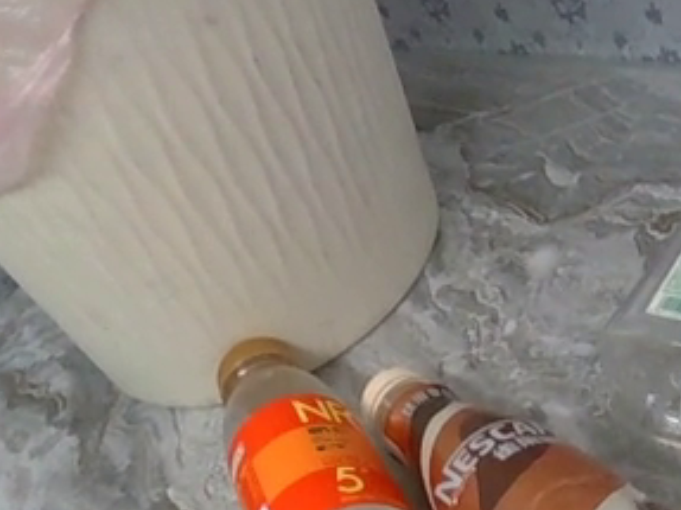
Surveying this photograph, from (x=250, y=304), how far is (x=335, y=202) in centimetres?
6.1

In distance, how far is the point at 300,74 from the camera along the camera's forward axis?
39.6cm

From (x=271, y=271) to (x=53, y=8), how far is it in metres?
0.148

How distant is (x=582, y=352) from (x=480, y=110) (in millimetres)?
241

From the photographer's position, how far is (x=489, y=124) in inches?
22.88

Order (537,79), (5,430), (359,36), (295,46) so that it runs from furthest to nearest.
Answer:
(537,79) → (5,430) → (359,36) → (295,46)

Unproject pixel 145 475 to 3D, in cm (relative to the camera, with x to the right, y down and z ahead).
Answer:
(-9.8, 11.1, 45.8)

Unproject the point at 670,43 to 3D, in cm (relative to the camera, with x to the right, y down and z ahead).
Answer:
(20.2, -12.8, 58.0)

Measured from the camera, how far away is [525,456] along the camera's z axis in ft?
0.975

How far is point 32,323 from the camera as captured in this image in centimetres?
61.8

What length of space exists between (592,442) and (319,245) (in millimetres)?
151

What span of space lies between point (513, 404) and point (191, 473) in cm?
16.1

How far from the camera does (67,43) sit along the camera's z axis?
1.109 ft

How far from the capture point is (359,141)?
435mm

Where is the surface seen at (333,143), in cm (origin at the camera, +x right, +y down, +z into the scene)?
(-0.3, -4.9, 42.1)

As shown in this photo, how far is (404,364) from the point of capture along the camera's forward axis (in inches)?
17.54

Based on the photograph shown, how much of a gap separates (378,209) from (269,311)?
7.3 cm

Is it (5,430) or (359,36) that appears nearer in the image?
(359,36)

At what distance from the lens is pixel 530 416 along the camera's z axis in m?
0.389

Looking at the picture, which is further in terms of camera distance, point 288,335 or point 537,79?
point 537,79

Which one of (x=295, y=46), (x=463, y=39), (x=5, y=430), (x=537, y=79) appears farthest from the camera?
(x=463, y=39)

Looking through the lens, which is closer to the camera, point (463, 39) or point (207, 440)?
point (207, 440)

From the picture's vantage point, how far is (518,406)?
39.6 centimetres
